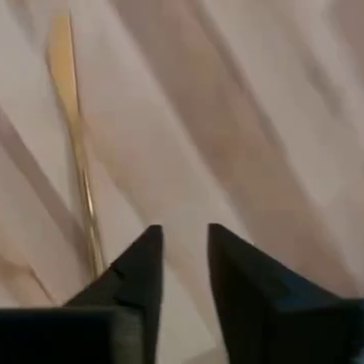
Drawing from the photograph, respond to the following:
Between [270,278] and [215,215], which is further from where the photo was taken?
[215,215]

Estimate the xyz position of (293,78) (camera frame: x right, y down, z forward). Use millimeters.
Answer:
(64, -60, 195)

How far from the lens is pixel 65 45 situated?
18.9 centimetres

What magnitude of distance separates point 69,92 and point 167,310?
0.505ft

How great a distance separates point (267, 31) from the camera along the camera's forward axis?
0.190 metres

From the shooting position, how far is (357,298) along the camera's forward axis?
0.219m

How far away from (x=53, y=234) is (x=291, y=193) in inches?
6.07

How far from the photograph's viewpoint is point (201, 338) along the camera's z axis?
22.4cm

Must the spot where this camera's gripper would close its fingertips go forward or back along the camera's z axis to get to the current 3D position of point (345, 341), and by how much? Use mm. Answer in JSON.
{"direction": "back", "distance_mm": 69}

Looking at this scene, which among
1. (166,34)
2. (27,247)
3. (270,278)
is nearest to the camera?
(270,278)

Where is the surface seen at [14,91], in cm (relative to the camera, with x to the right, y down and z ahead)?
(-10.3, -5.6, 19.3)

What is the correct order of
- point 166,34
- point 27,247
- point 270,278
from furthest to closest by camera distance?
point 27,247 → point 166,34 → point 270,278

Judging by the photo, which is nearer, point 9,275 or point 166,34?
point 166,34

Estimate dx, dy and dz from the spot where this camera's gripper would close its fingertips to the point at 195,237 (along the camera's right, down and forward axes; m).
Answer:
(0.007, 0.016, 0.101)

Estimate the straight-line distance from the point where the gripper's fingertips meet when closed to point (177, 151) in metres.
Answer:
0.099

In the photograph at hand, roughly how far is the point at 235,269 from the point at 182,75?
5.70 inches

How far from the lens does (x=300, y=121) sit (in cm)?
20.0

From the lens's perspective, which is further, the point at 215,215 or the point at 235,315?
the point at 215,215

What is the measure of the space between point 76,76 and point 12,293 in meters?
0.153

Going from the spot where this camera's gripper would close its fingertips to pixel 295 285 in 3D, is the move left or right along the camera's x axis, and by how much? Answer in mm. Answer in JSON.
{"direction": "right", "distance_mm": 21}

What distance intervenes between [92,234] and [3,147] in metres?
0.079

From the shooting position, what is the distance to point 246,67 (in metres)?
0.194

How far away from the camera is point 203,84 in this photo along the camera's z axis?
0.195 m

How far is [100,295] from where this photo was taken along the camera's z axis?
6.0 centimetres

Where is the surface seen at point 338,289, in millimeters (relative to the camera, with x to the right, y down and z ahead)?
(100, 69, 218)

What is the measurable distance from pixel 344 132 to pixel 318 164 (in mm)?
23

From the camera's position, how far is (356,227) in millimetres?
212
